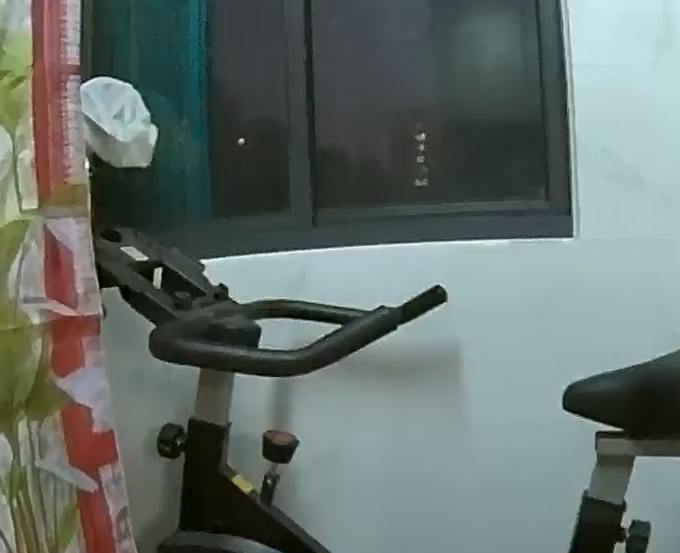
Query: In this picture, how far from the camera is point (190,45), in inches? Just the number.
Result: 64.3
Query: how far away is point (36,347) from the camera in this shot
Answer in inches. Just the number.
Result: 33.4
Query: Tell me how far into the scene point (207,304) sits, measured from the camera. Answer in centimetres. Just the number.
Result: 109.9
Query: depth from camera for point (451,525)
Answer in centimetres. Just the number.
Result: 128.7
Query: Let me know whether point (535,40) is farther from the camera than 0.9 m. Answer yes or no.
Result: yes
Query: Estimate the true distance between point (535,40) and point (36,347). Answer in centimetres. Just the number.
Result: 103.0
